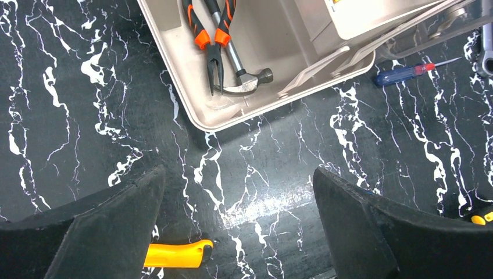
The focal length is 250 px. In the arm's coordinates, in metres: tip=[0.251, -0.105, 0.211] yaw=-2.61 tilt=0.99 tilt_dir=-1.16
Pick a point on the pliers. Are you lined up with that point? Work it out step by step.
Pliers: pixel (221, 37)
Spot straight below the gripper: (212, 168)
Offset right in the picture ≈ 0.005 m
Offset up in the picture ≈ 0.168 m
Picture right, in the arm's axes = (cos(yaw), sin(yaw)) = (cos(-2.61), sin(-2.61)) = (-0.862, -0.507)
Picture up, in the arm's axes = (-sin(yaw), cos(yaw)) = (0.507, -0.862)
Move = offset right * picture right + offset up * picture up = 0.005 * (-0.862, -0.507) + 0.168 * (0.507, -0.862) = (0.081, -0.147) m
Goal = tip + move = (0.251, -0.105) + (0.081, -0.147) = (0.332, -0.252) m
Length of the move = sqrt(0.081^2 + (-0.147)^2) = 0.168 m
Lined up (within 0.02 m)? 0.168 >= 0.02, so no
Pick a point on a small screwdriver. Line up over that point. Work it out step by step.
Small screwdriver: pixel (396, 75)
Spot straight below the gripper: (212, 168)
Offset right in the picture ≈ 0.278 m
Offset up in the picture ≈ 0.144 m
Picture right, in the arm's axes = (cos(yaw), sin(yaw)) = (cos(-2.61), sin(-2.61)) = (-0.862, -0.507)
Picture up, in the arm's axes = (-sin(yaw), cos(yaw)) = (0.507, -0.862)
Move = offset right * picture right + offset up * picture up = 0.278 * (-0.862, -0.507) + 0.144 * (0.507, -0.862) = (-0.167, -0.265) m
Goal = tip + move = (0.251, -0.105) + (-0.167, -0.265) = (0.084, -0.370) m
Length of the move = sqrt((-0.167)^2 + (-0.265)^2) = 0.313 m
Lined up before the move (within 0.02 m)? 0.313 >= 0.02, so no
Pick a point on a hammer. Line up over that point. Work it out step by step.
Hammer: pixel (249, 81)
Spot straight below the gripper: (212, 168)
Offset right in the picture ≈ 0.045 m
Offset up in the picture ≈ 0.118 m
Picture right, in the arm's axes = (cos(yaw), sin(yaw)) = (cos(-2.61), sin(-2.61)) = (-0.862, -0.507)
Picture up, in the arm's axes = (-sin(yaw), cos(yaw)) = (0.507, -0.862)
Move = offset right * picture right + offset up * picture up = 0.045 * (-0.862, -0.507) + 0.118 * (0.507, -0.862) = (0.021, -0.125) m
Goal = tip + move = (0.251, -0.105) + (0.021, -0.125) = (0.272, -0.230) m
Length of the move = sqrt(0.021^2 + (-0.125)^2) = 0.127 m
Lined up before the move (within 0.02 m)? 0.127 >= 0.02, so no
